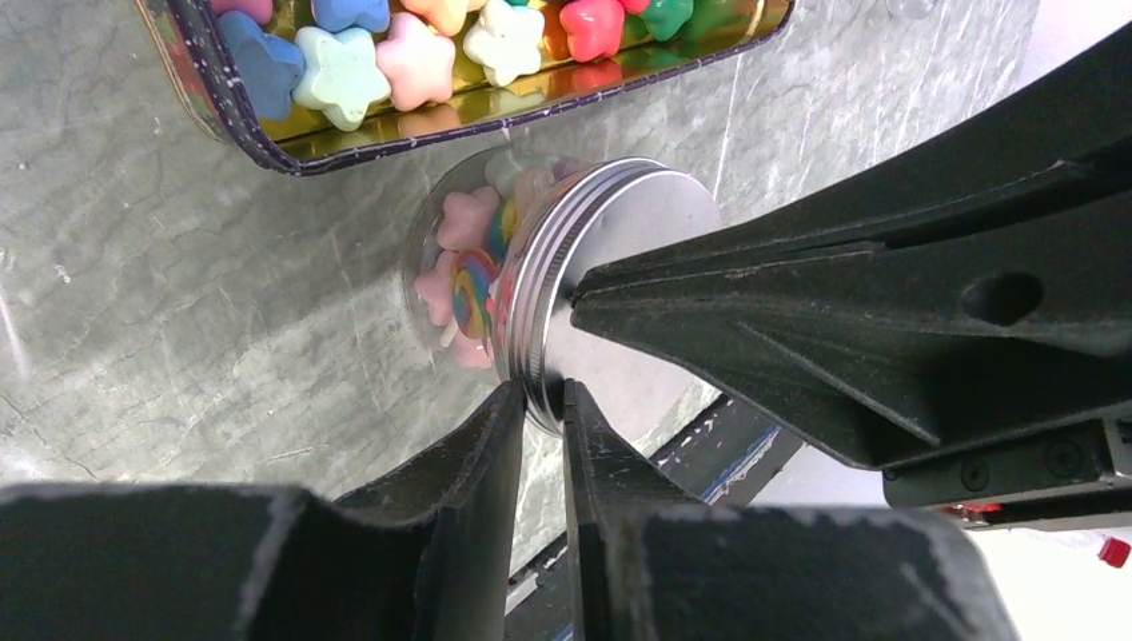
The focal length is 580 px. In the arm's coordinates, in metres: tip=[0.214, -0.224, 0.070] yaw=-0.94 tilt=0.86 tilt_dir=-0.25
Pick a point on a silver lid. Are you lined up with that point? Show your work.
Silver lid: at (630, 207)
Spot straight below the gripper: (435, 331)
Gap right in the image ≈ 0.026 m
Gap up in the image ≈ 0.046 m
Image right, in the arm's axes = (cos(yaw), sin(yaw)) = (cos(-0.94), sin(-0.94)) = (0.590, -0.808)
Image up, in the arm's axes = (-sin(yaw), cos(yaw)) = (0.808, 0.590)
Move = gap right × image right + gap up × image up = 0.026 × (0.590, -0.808) + 0.046 × (0.808, 0.590) = (0.053, 0.006) m
New position = tip + move = (0.214, -0.224) + (0.053, 0.006) = (0.267, -0.218) m
Length of the move = √(0.053² + 0.006²) = 0.053 m
Lined up (within 0.02 m)? 0.053 ≥ 0.02, so no
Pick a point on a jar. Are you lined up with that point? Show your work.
Jar: at (529, 217)
Spot straight below the gripper: (435, 331)
Gap right in the image ≈ 0.011 m
Gap up in the image ≈ 0.042 m
Image right, in the arm's axes = (cos(yaw), sin(yaw)) = (cos(-0.94), sin(-0.94)) = (0.590, -0.808)
Image up, in the arm's axes = (-sin(yaw), cos(yaw)) = (0.808, 0.590)
Move = gap right × image right + gap up × image up = 0.011 × (0.590, -0.808) + 0.042 × (0.808, 0.590) = (0.040, 0.016) m
New position = tip + move = (0.214, -0.224) + (0.040, 0.016) = (0.254, -0.208) m
Length of the move = √(0.040² + 0.016²) = 0.043 m
Lined up (within 0.02 m)? 0.043 ≥ 0.02, so no
